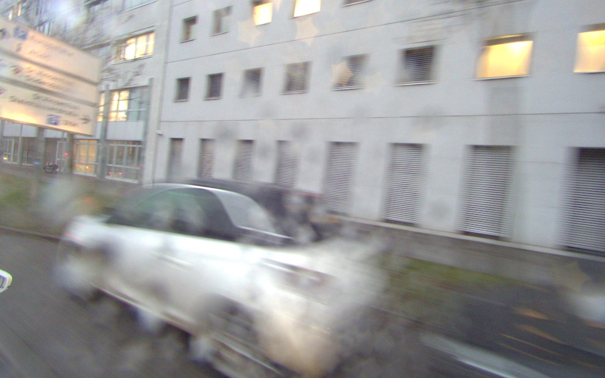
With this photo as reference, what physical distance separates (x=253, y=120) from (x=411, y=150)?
25.7 feet

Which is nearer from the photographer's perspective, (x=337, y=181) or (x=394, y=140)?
(x=394, y=140)

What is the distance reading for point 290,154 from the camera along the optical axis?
1453 cm

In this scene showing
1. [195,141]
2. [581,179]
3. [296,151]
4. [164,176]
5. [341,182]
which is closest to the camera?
[581,179]

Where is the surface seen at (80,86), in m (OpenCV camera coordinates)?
(-6.93, -3.32, 9.67)

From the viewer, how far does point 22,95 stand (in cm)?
853

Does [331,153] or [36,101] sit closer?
[36,101]

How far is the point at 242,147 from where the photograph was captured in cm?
1609

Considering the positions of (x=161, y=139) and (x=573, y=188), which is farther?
(x=161, y=139)

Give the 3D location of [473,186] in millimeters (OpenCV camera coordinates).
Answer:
(5766, -365, 10577)

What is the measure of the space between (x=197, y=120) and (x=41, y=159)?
26.8 meters

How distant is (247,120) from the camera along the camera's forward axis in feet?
51.5

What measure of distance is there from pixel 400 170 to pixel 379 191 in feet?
3.55

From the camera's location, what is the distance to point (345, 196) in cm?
1295

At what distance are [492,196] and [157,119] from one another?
1863 cm

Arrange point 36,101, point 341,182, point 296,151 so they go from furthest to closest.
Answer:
point 296,151, point 341,182, point 36,101

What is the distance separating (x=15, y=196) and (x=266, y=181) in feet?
29.2

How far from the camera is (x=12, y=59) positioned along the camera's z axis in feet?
27.1

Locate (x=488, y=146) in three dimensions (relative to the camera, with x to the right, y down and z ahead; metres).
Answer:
(6.15, -1.65, 10.36)

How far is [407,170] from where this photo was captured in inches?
460

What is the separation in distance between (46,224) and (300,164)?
9.11 m

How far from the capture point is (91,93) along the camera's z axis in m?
9.93

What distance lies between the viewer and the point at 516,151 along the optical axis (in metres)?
9.96
